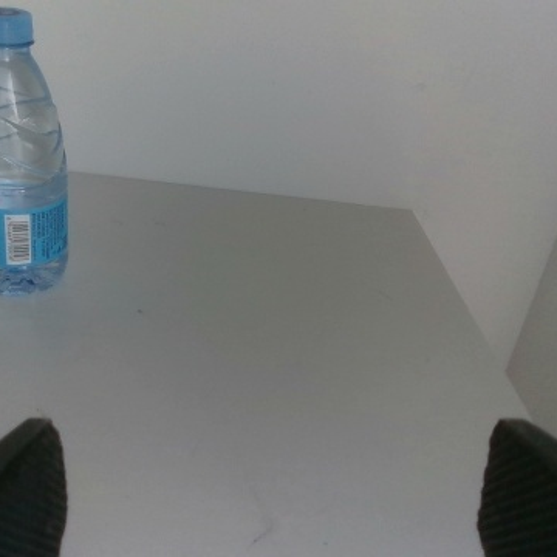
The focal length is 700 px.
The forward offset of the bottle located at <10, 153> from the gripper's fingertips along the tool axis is 30.1 centimetres.
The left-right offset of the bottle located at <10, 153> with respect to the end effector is 14.0 centimetres left.
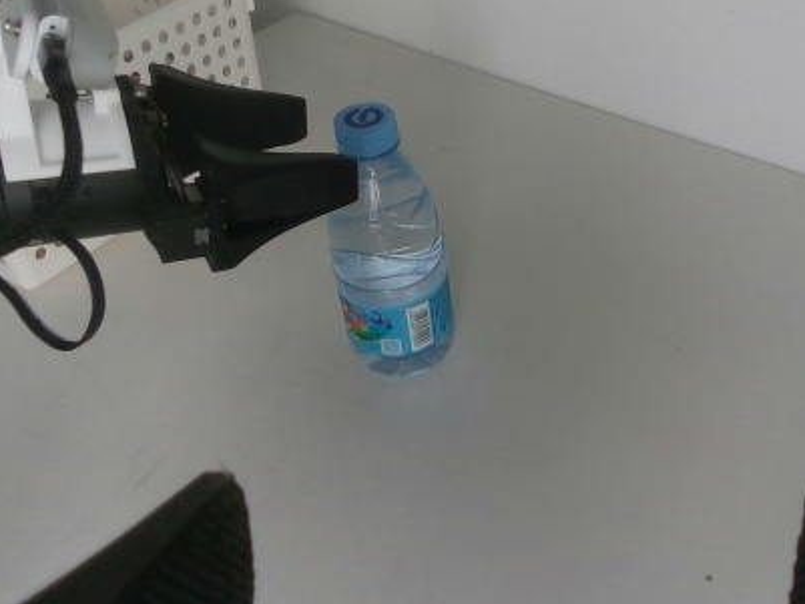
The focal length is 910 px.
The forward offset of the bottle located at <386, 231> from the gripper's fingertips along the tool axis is 35.0 centimetres.
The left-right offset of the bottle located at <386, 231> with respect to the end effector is 5.4 centimetres left.
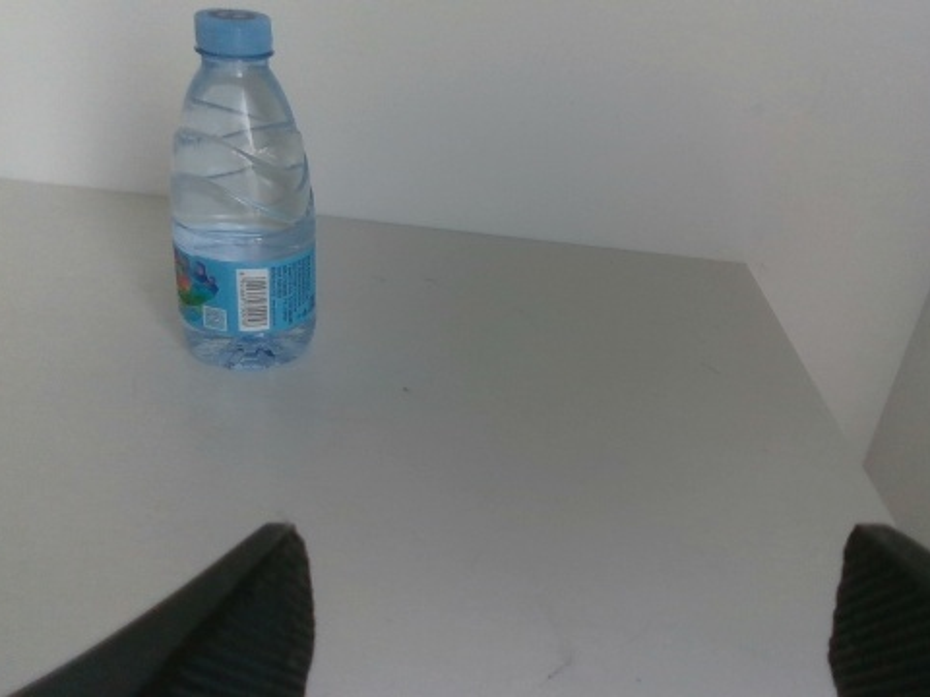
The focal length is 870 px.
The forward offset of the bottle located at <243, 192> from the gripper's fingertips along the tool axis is 30.2 centimetres.
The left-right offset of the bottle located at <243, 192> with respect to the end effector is 14.0 centimetres left.
